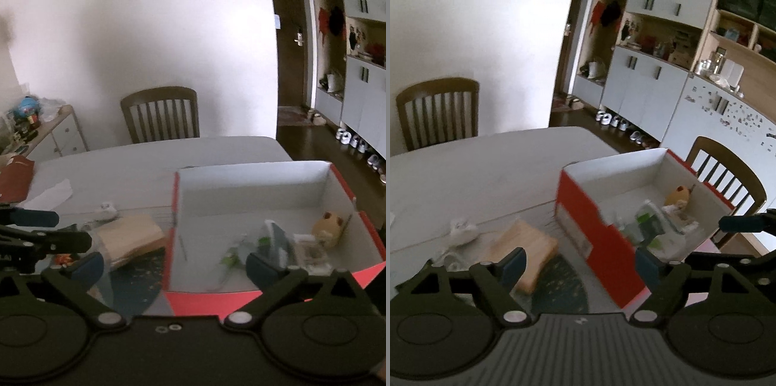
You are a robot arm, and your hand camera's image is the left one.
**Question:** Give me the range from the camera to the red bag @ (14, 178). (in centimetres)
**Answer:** 57.8

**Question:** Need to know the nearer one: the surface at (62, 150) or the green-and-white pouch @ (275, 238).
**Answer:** green-and-white pouch @ (275, 238)

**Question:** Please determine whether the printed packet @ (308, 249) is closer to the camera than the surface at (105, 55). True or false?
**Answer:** true

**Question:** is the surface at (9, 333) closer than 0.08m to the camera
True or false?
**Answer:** true

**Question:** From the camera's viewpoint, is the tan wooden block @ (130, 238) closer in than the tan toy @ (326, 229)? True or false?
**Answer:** false

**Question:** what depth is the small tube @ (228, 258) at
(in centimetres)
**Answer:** 32.7

